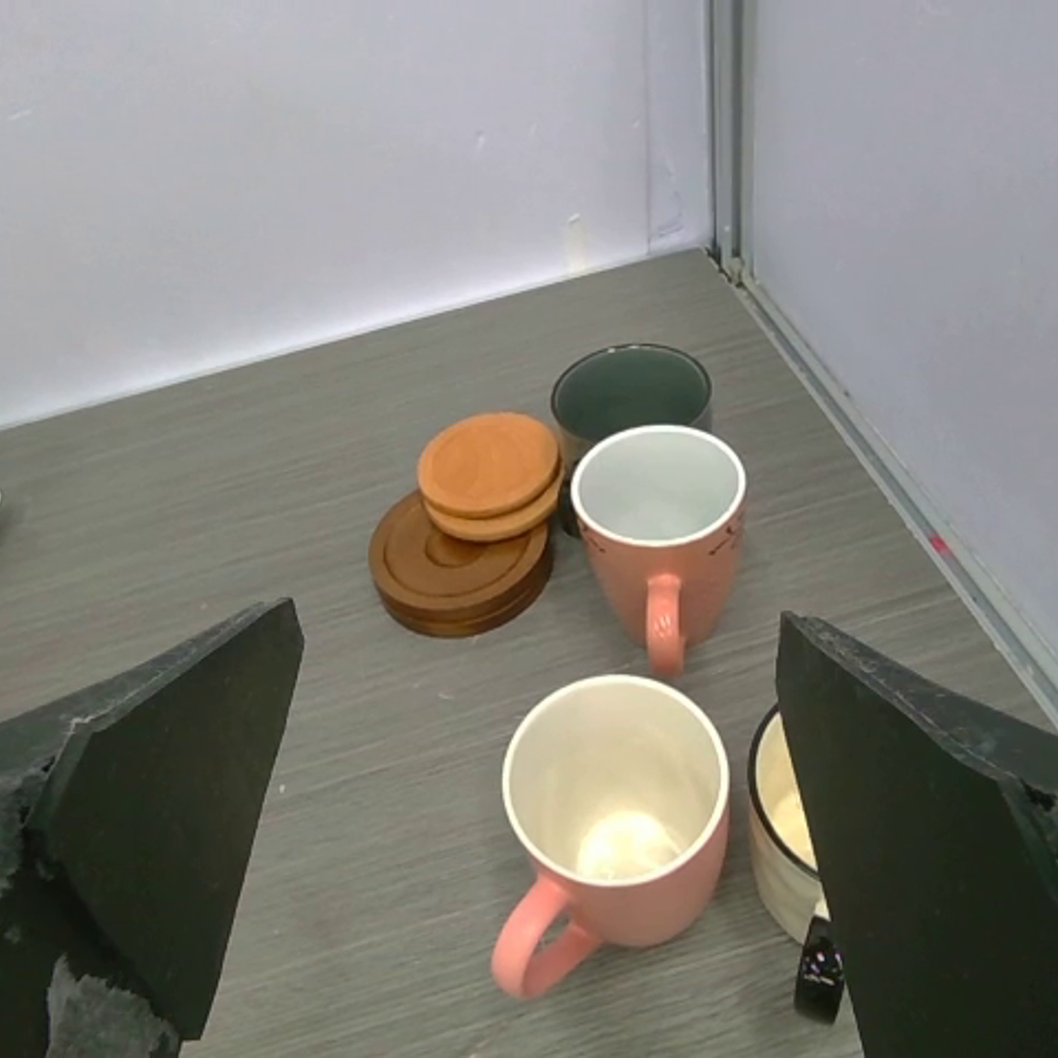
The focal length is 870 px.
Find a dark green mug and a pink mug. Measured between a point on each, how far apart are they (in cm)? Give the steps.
Dark green mug: at (624, 386), depth ≈ 51.2 cm
Pink mug: at (616, 783), depth ≈ 36.7 cm
Offset in the image plane ≈ 19.3 cm
Depth offset = 51.2 − 36.7 = 14.5 cm
Distance = √(offset in the image plane² + depth offset²) = √(19.3² + 14.5²) = 24.1 cm
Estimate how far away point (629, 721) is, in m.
0.347
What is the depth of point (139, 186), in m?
0.644
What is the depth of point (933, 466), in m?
0.537
